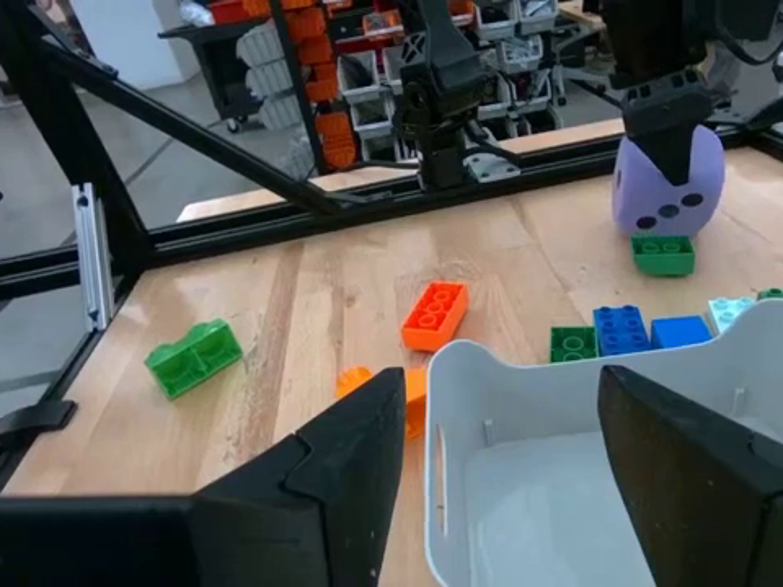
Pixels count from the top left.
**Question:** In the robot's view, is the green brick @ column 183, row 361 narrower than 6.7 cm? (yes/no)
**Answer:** Yes

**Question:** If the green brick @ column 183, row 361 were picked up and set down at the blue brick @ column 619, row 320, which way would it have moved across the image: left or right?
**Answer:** Right

